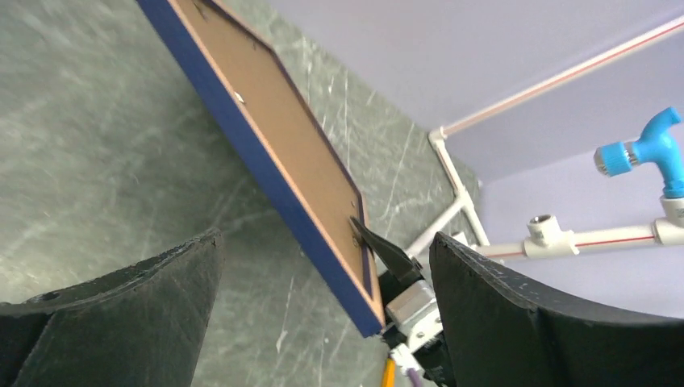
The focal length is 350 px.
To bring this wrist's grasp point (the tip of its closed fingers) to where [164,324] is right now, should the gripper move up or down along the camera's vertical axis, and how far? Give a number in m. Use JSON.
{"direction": "down", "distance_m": 0.019}

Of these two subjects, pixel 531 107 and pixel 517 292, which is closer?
pixel 517 292

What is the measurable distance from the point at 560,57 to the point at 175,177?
746 mm

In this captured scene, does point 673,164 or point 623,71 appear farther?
point 623,71

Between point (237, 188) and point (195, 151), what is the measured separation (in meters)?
0.08

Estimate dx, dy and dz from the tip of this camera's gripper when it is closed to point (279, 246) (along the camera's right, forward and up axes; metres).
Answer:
(-0.090, 0.394, -0.061)

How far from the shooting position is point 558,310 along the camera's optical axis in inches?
2.67

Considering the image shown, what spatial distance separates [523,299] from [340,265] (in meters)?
0.18

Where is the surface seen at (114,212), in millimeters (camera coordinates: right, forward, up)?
(-267, 406, -20)

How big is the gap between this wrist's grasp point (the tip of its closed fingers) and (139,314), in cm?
7.8

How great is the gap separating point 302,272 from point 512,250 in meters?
0.33

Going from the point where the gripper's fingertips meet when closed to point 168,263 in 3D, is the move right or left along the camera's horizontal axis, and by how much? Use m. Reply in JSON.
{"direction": "left", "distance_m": 0.044}

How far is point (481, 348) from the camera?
0.309 feet

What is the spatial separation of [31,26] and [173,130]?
18.4 centimetres

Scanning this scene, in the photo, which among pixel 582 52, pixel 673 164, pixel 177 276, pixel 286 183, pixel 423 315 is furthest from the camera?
pixel 582 52

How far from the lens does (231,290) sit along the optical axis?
47.5 cm

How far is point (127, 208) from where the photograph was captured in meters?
0.42

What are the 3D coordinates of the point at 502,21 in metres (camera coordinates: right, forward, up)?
(0.301, 0.641, 0.324)

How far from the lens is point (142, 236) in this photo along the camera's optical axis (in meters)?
0.42

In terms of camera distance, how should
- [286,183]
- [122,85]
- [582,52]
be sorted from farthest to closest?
[582,52] > [122,85] > [286,183]

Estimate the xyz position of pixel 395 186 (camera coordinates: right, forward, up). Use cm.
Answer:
(12.4, 79.1, 2.1)

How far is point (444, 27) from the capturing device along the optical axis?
2.205 ft

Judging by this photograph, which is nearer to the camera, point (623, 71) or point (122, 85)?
point (122, 85)

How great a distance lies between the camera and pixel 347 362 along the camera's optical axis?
0.57m

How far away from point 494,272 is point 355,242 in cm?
29.8

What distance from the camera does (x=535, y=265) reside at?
906 mm

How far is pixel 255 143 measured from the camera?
22.9cm
